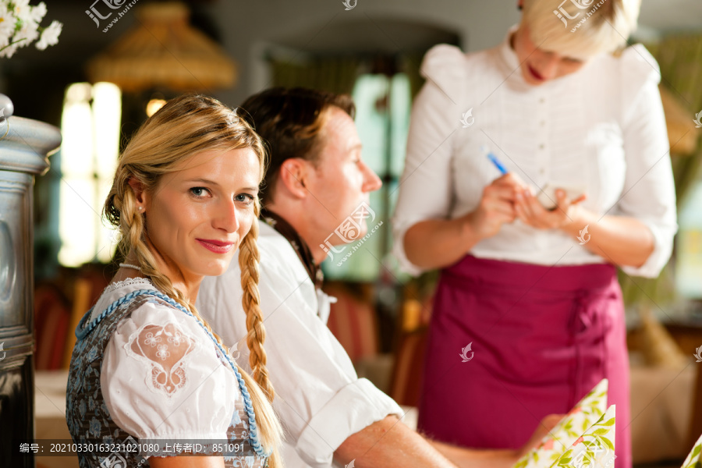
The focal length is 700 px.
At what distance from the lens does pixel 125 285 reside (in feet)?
2.89

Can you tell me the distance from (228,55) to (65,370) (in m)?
3.76

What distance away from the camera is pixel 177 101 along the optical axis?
3.06ft

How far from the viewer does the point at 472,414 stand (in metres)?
1.55

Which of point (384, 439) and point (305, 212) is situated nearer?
point (384, 439)

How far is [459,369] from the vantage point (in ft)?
5.16

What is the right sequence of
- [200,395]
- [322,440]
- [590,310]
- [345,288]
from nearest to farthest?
[200,395] < [322,440] < [590,310] < [345,288]

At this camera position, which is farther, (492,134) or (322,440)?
(492,134)

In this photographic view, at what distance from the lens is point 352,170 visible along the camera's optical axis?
122 cm

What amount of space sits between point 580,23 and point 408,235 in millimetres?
574

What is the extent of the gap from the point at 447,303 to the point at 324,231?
516mm

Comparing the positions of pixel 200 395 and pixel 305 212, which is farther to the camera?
pixel 305 212

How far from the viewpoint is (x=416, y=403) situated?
246 centimetres

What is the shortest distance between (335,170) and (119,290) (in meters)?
0.45

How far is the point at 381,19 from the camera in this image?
541cm

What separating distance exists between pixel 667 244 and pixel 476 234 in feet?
1.55

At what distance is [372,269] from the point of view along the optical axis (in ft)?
21.4

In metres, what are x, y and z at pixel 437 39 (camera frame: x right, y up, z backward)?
(0.72, 1.62, -5.86)

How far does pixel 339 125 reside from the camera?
1211 mm

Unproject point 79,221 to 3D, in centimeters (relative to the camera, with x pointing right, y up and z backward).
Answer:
(-267, 13, -691)

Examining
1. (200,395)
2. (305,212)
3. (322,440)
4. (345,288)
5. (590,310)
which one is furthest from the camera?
(345,288)

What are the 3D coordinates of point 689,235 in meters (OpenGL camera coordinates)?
(2.61, -0.01, -5.45)

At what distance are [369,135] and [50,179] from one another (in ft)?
10.5
